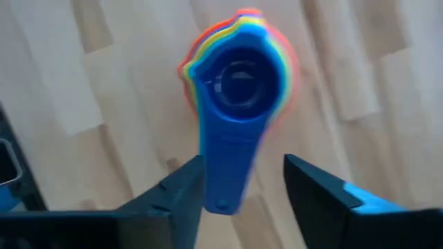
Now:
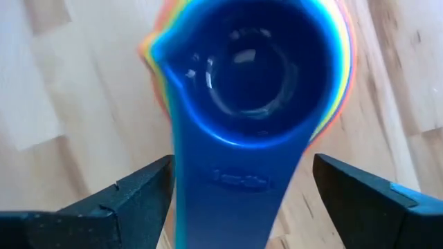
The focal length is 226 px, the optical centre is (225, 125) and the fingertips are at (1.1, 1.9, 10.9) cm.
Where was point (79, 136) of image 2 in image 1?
[117, 125]
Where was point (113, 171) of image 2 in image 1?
[141, 149]
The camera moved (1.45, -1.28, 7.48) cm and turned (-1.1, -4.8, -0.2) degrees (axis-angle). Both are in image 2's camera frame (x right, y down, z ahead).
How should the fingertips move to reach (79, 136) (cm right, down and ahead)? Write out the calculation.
Same point in image 1: (117, 125)
Lens distortion: small
Corrected for the turn = (117, 125) rotated by (1.1, 4.8, 0.2) degrees = (139, 120)
Disparity in x = 139 - 79 = 60 px
Pixels from centre = 139 - 225 = -86 px
Depth = (focal length · move right - pixels from centre · move ahead) / disparity = (226 · 1.45 - (-86) · 7.48) / 60 = (327.7 - (-643.28)) / 60 = 970.98 / 60 = 16.2 cm
Right of the camera = (x - centre x) · depth / focal length = (79 - 225) · 16.2 / 226 = -10.5 cm
Down from the camera = (y - centre y) · depth / focal length = (136 - 125) · 16.2 / 226 = 0.8 cm
From the fingertips = (right, down, depth) - fingertips = (-10.5, 0.8, 16.2) - (1.1, 1.9, 10.9) = (-11.6, -1.1, 5.3) cm
Would the fingertips close on that exact spot? no
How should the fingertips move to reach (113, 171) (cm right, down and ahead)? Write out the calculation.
Same point in image 1: (141, 149)
Lens distortion: small
Corrected for the turn = (141, 149) rotated by (1.1, 4.8, 0.2) degrees = (162, 144)
Disparity in x = 162 - 113 = 49 px
Pixels from centre = 162 - 225 = -63 px
Depth = (focal length · move right - pixels from centre · move ahead) / disparity = (226 · 1.45 - (-63) · 7.48) / 49 = (327.7 - (-471.24)) / 49 = 798.94 / 49 = 16.3 cm
Right of the camera = (x - centre x) · depth / focal length = (113 - 225) · 16.3 / 226 = -8.1 cm
Down from the camera = (y - centre y) · depth / focal length = (171 - 125) · 16.3 / 226 = 3.3 cm
From the fingertips = (right, down, depth) - fingertips = (-8.1, 3.3, 16.3) - (1.1, 1.9, 10.9) = (-9.2, 1.4, 5.4) cm
Would the fingertips close on that exact spot? no
